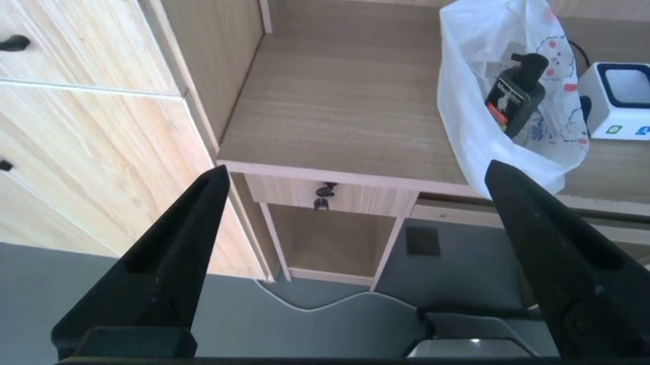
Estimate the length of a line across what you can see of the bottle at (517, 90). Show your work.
Real span ≈ 6.5 cm
Edge pixels: (498, 78), (538, 104)
Span in pixels = √((538 − 498)² + (104 − 78)²) = 48 px
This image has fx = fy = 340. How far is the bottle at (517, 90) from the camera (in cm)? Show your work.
Depth = focal length × real span ÷ span in pixels = 340 × 6.5 ÷ 48 = 46.0 cm
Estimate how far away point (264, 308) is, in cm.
110.2
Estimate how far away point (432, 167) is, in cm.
50.9
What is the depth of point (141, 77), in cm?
40.6
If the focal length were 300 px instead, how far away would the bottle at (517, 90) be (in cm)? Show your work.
Depth = focal length × real span ÷ span in pixels = 300 × 6.5 ÷ 48 = 40.6 cm
